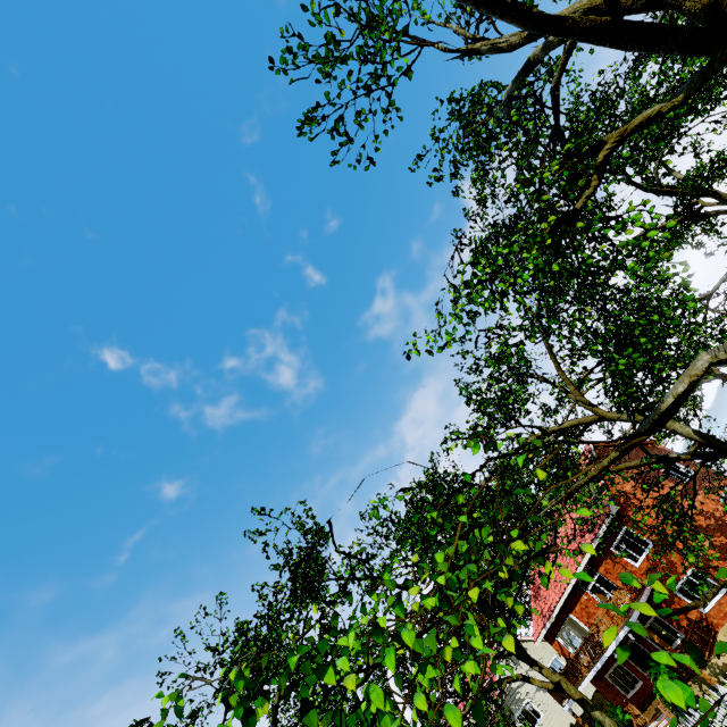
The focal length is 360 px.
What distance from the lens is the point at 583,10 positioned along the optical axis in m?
5.04

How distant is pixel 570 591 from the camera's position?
23672 mm

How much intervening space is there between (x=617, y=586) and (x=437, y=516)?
25.2 metres

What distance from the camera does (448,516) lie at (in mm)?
3705

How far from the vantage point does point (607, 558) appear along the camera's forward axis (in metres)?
21.4

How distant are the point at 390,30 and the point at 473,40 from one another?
2.71 meters

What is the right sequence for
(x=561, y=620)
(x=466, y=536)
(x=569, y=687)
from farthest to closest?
(x=561, y=620) > (x=569, y=687) > (x=466, y=536)

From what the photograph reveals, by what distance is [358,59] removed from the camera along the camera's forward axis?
5.79 metres

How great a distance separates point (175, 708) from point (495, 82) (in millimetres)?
13873

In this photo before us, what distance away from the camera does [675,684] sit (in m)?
1.84

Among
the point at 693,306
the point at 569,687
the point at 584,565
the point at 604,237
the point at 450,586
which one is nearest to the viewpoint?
the point at 450,586

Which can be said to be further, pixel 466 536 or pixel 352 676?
pixel 466 536

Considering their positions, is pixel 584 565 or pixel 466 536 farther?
pixel 584 565

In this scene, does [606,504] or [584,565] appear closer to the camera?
[606,504]

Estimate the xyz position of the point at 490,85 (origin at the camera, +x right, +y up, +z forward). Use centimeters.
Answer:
(355, 779, 1020)

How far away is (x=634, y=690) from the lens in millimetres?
21891

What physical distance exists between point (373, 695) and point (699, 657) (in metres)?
1.90

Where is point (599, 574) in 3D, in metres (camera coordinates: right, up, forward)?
(14.27, -12.75, 22.00)

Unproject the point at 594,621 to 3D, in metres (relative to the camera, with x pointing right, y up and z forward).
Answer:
(14.55, -16.26, 22.88)

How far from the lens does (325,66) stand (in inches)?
185

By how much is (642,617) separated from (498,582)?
2570cm

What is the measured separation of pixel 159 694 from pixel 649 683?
30318 millimetres

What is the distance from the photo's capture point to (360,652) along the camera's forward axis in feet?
8.11
